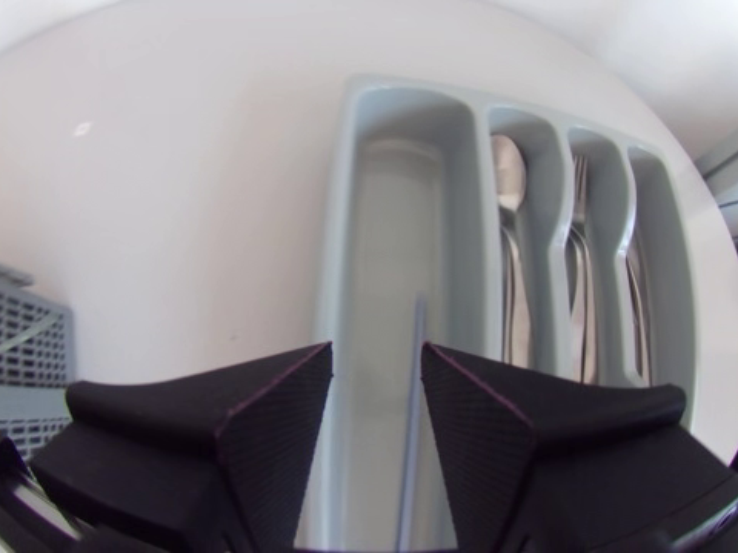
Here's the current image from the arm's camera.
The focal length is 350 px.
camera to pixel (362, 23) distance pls Approx. 296 mm
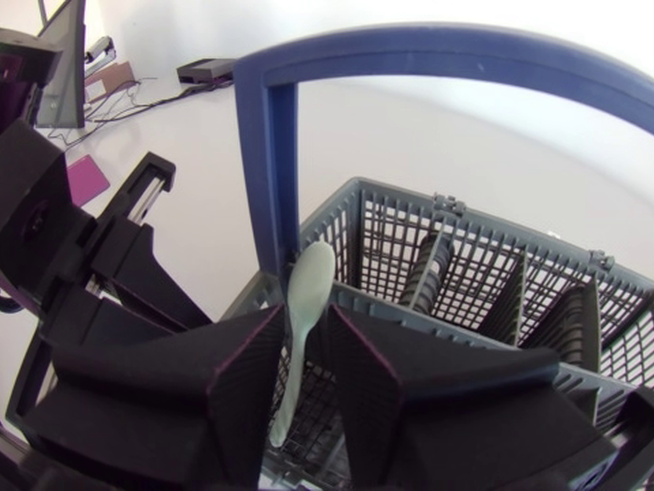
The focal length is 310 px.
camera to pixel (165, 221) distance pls Approx. 346 mm
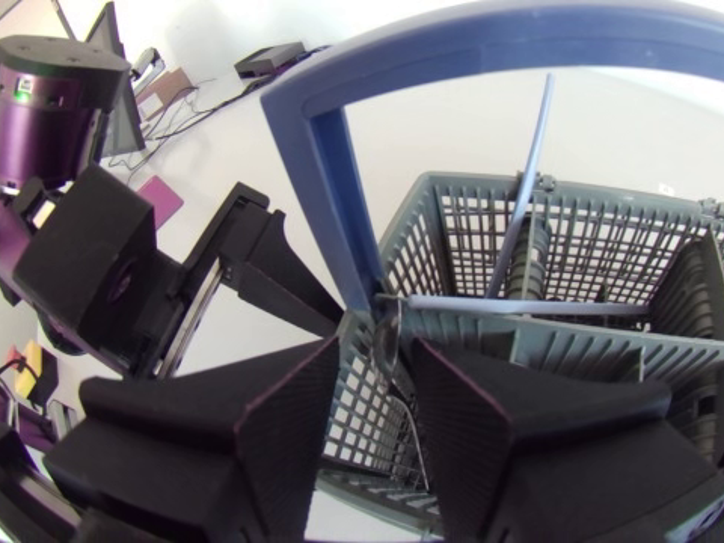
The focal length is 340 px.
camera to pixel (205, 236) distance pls Approx. 144 mm
